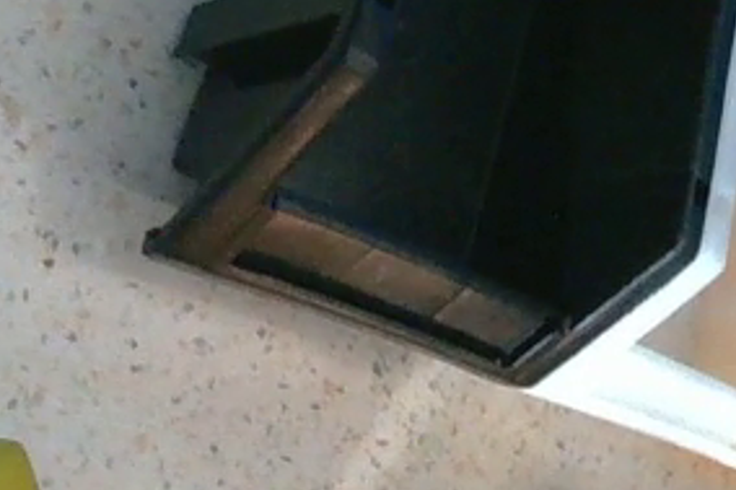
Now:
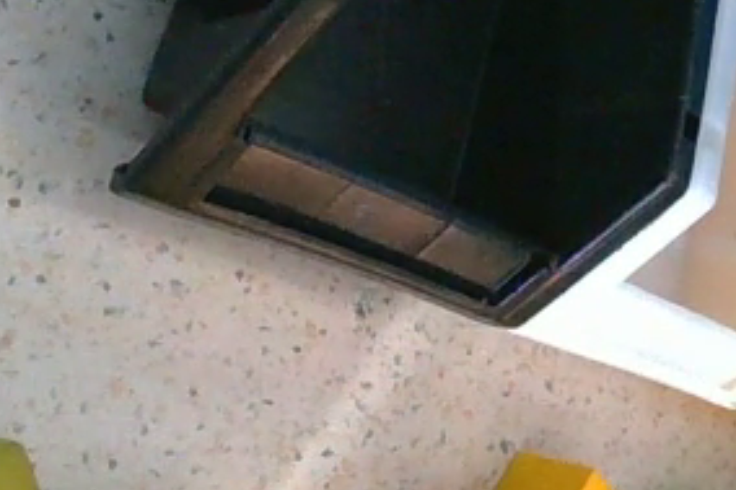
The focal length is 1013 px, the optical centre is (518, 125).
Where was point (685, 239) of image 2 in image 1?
[695, 302]
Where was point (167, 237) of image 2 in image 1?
[192, 297]
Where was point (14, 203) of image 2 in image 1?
[48, 263]
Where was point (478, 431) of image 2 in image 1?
[490, 489]
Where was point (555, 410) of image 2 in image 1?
[566, 469]
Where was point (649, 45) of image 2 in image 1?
[660, 113]
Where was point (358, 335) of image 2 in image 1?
[375, 393]
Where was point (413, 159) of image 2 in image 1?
[430, 221]
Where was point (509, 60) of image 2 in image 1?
[524, 125]
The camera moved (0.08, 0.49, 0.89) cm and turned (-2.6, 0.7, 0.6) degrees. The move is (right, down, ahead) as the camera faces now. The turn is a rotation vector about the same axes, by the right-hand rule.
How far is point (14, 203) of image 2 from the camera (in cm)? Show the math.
Match in image 1: (48, 263)
Lens distortion: small
Without the rotation = (48, 263) rotated by (2.6, -0.7, -0.6) degrees = (37, 222)
Disparity in x = 37 − 14 = 23 px
Pixels from centre = 37 − 518 = -481 px
Depth = (focal length × move right − pixels from centre × move ahead) / disparity = (1013 × 0.08 − (-481) × 0.89) / 23 = (81.04 − (-428.09)) / 23 = 509.13 / 23 = 22.1 cm
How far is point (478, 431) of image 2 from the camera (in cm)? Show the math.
Match in image 1: (490, 489)
Lens distortion: small
Without the rotation = (490, 489) rotated by (2.6, -0.7, -0.6) degrees = (482, 438)
Disparity in y = 438 − 431 = 7 px, too small to triangulate
Depth by eye ≈ 30.6 cm
